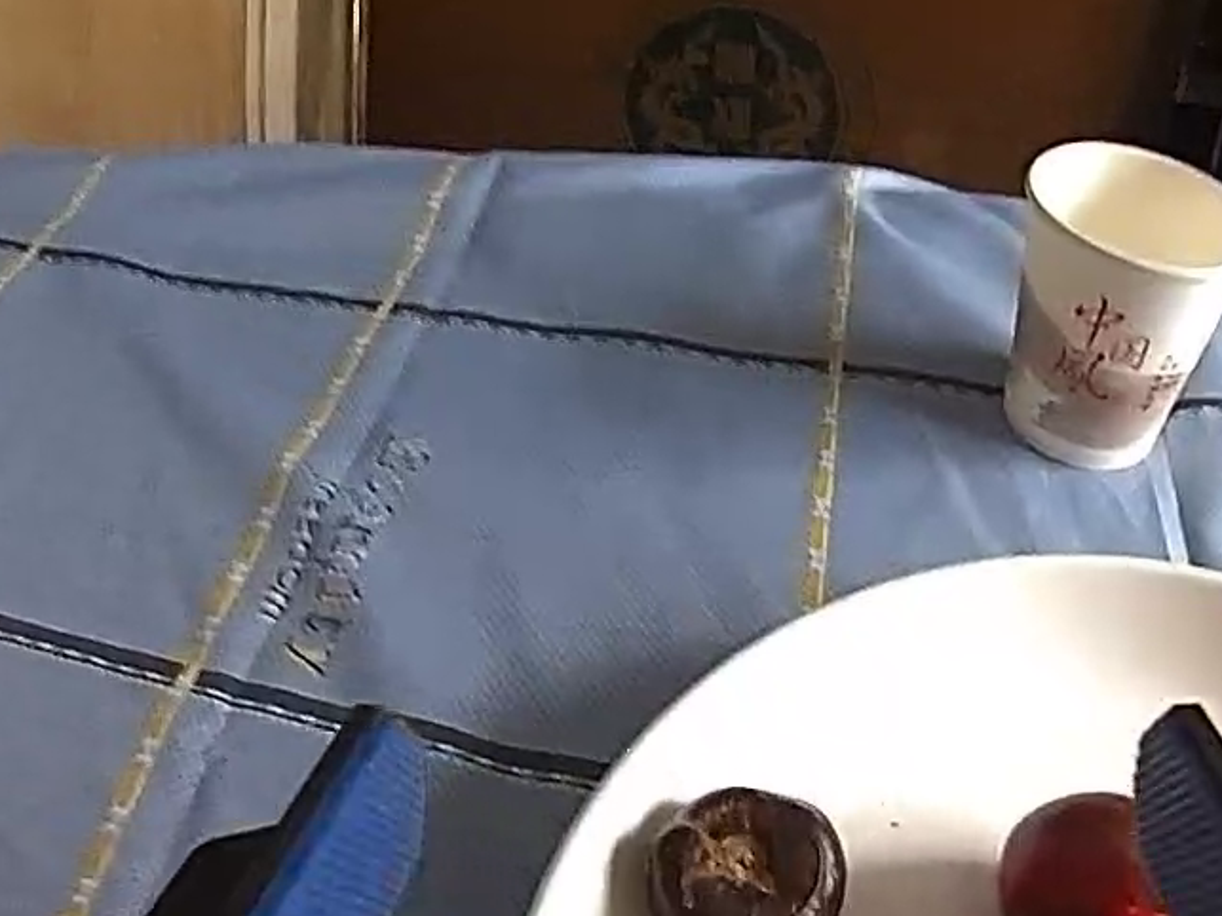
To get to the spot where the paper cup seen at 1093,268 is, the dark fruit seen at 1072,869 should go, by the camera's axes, 0.030 m to the right, 0.131 m up and 0.102 m forward.
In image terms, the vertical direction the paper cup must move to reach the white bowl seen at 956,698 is down.
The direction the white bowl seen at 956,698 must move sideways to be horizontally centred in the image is left.
